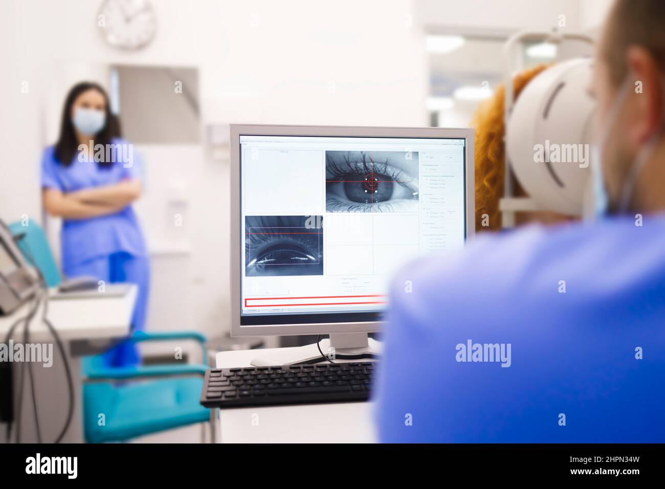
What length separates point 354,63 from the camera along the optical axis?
11.2 feet

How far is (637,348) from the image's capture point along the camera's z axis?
33cm

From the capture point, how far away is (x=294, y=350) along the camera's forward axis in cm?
113

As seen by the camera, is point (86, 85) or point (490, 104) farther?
point (86, 85)

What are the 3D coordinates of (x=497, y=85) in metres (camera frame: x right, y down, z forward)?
(0.34, -0.33, 1.12)

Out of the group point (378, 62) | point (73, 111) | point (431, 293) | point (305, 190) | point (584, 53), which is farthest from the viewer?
point (378, 62)

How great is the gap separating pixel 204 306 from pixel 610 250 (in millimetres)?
3148

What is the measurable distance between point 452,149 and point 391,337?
2.32ft

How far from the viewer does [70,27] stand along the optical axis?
121 inches

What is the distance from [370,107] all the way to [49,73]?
1.87 metres

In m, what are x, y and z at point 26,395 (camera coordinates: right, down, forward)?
(-0.86, 0.42, 1.52)

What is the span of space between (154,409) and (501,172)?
115 cm

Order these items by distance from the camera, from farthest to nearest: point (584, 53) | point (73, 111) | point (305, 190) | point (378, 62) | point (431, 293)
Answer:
point (378, 62) → point (73, 111) → point (305, 190) → point (584, 53) → point (431, 293)

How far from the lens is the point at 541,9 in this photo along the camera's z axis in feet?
12.2

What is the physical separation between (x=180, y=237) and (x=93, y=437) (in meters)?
1.85

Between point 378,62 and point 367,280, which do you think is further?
point 378,62

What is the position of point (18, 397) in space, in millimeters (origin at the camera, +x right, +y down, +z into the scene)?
(-879, 427, 1517)

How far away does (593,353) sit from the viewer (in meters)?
0.33

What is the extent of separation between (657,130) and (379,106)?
323cm

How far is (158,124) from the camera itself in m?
3.14

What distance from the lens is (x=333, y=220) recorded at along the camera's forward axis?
970 millimetres

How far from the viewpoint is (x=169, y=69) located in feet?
10.4

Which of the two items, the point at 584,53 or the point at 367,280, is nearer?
the point at 584,53
